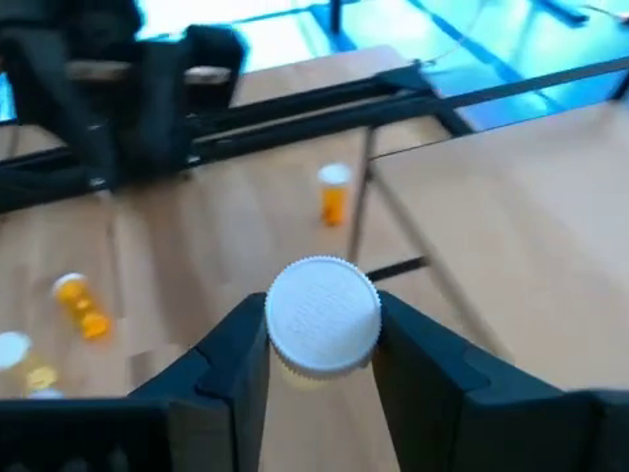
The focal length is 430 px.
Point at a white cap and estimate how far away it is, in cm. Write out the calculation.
Location: (323, 312)
Edge pixels: (323, 256), (323, 379)
Size in pixels = 379 - 256 = 123 px
True size: about 2.7 cm
Distance from the camera = focal length * true size / size in pixels = 430 * 2.7 / 123 = 9.4 cm
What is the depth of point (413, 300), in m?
0.384
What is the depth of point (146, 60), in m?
0.261
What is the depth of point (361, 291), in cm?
9.5
